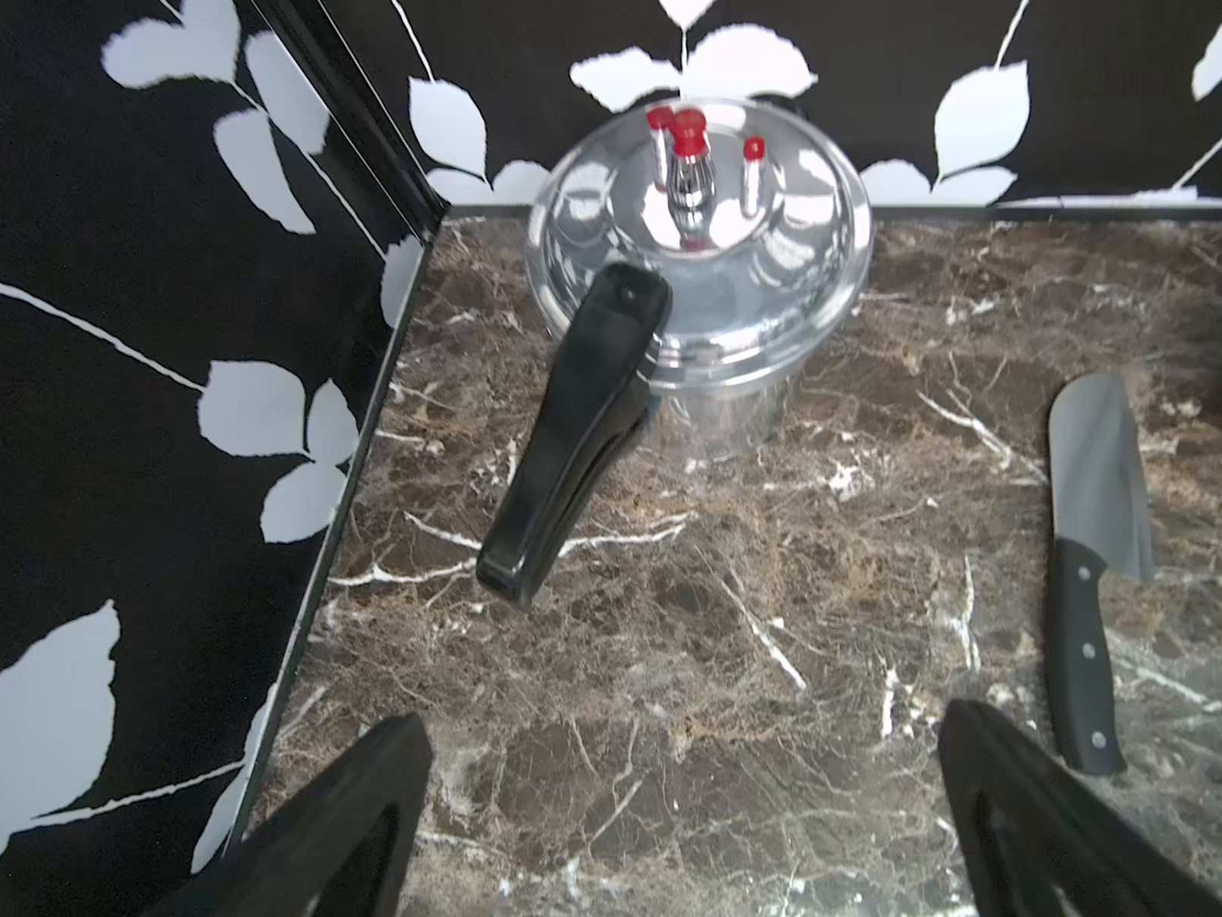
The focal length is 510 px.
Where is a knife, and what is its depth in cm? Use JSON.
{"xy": [1102, 517], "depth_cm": 36.6}
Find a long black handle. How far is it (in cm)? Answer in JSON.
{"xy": [1081, 682], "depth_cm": 31.5}
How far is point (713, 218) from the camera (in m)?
0.28
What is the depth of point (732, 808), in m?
0.33
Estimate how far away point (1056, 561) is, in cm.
35.3
